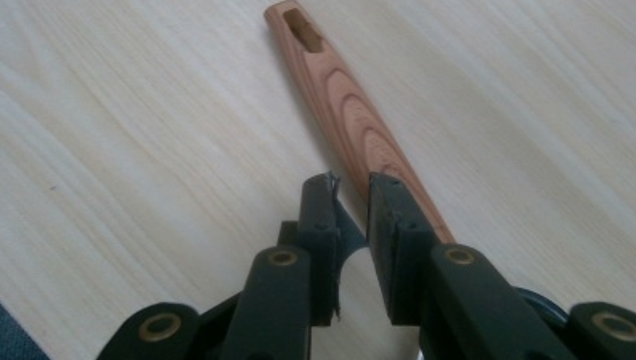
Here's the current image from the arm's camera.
<question>which of the point at (447, 272) and the tapered reddish wooden handle seen at (352, 119) does the camera see from farther away</question>
<answer>the tapered reddish wooden handle seen at (352, 119)</answer>
<question>depth of the point at (562, 122)</question>
<answer>151 mm</answer>
<question>I need the actual distance from the point at (248, 156) to the tapered reddish wooden handle seen at (352, 119), not the on-screen one.</question>
<answer>45 mm</answer>
<question>Checking: how far is the point at (84, 49) from my camera right now?</question>
<answer>142 mm</answer>
<question>At what distance from the camera does the point at (490, 55) appear?</question>
<answer>154 mm</answer>
<question>What depth would a depth sensor at the camera report for the point at (334, 52)?</question>
<answer>142 mm</answer>
